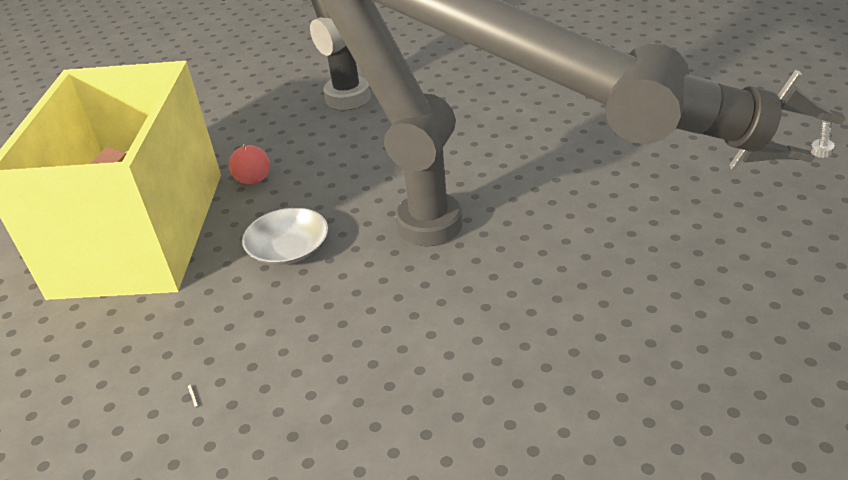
From the camera, how far is the bolt near [823, 143]?
1. 148.4 cm
2. 87.4 cm
2
Roughly how much farther back than pixel [613, 64] is pixel [154, 243]?
1. 16.4 cm
2. 36.1 cm
3. 11.1 cm
4. 24.4 cm
4
Which is the closer of the two, the bowl near [285, 236] or pixel [27, 382]?
1. pixel [27, 382]
2. the bowl near [285, 236]
1
